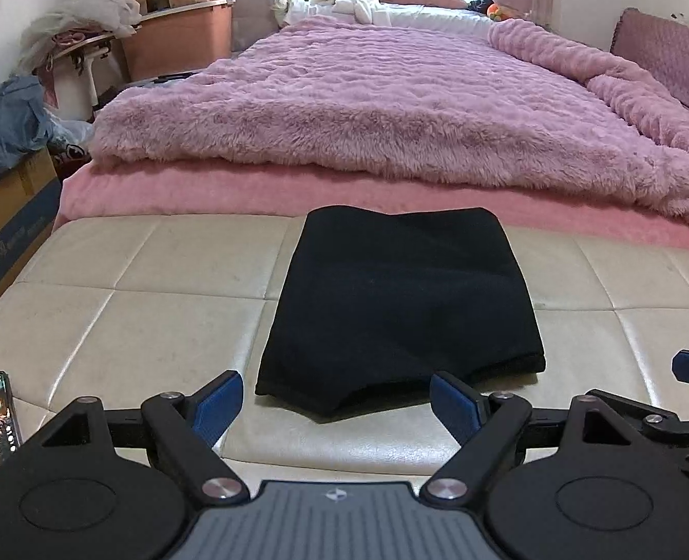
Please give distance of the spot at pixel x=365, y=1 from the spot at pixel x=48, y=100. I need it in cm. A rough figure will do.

172 centimeters.

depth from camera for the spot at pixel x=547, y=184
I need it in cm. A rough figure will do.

51 centimeters.

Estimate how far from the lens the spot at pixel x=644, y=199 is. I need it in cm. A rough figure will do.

51 centimeters.

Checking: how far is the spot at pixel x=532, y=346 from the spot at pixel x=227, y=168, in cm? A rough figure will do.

47 centimeters.

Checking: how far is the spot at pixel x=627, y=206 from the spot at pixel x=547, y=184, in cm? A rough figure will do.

20 centimeters.

